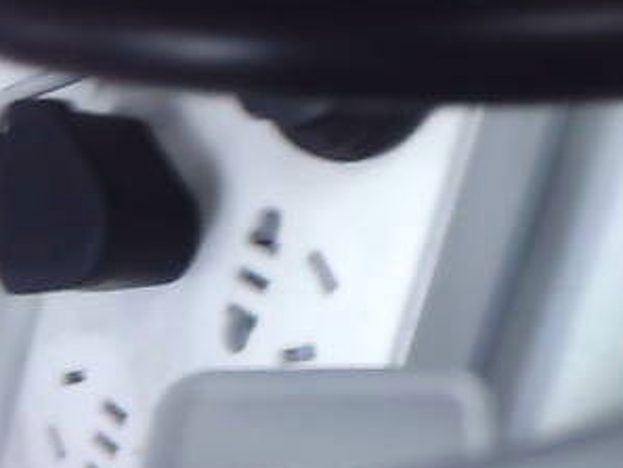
Along the camera's viewing axis, point 556,366 is 14.8 centimeters out.
Point 68,330 appears at a camera distance of 19.5 centimeters.
Point 363,210 appears at a camera distance of 14.2 centimeters.
The direct distance between point 311,250 and point 609,355 works out to 4.9 centimeters.
